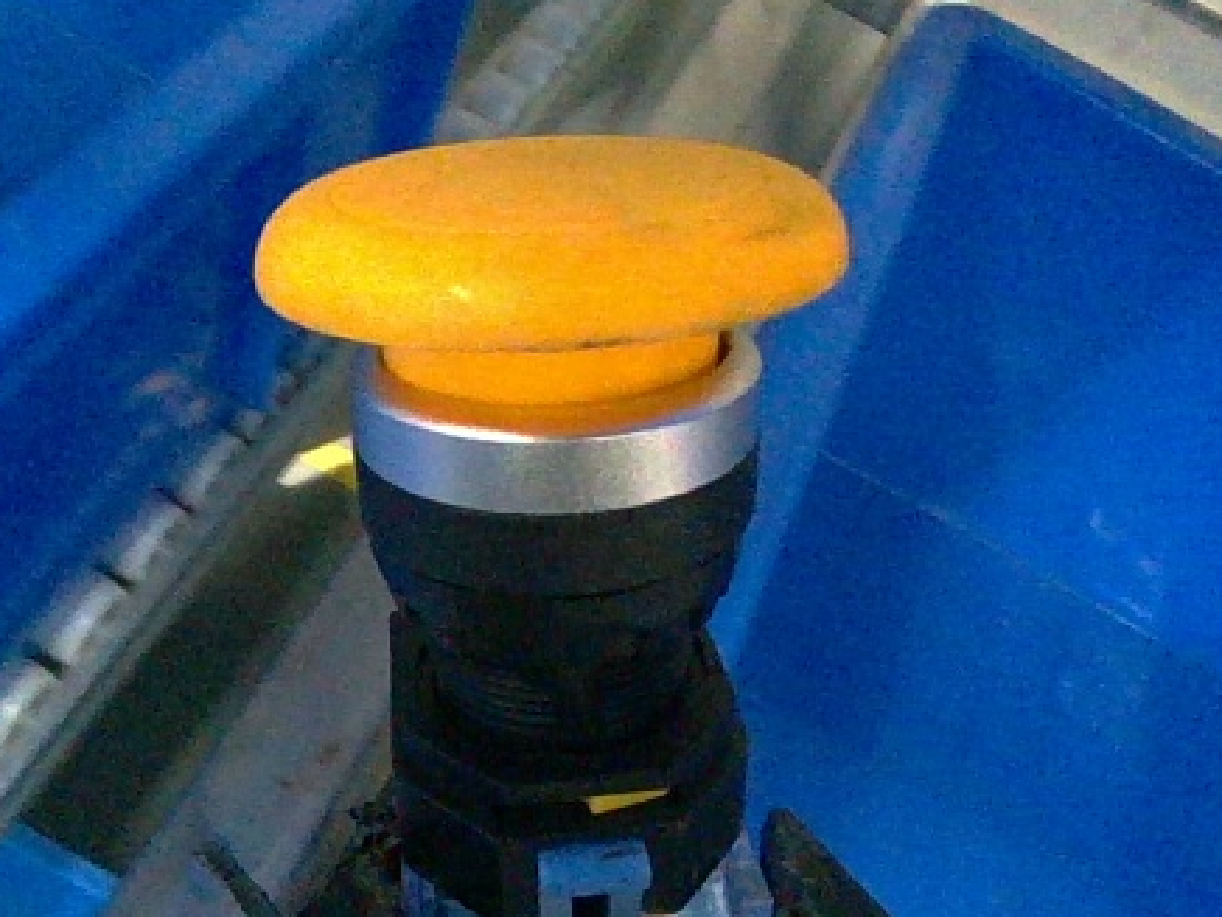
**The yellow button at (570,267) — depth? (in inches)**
It's 2.5 inches away.

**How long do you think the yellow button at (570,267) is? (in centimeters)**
It's about 3.8 centimeters long.

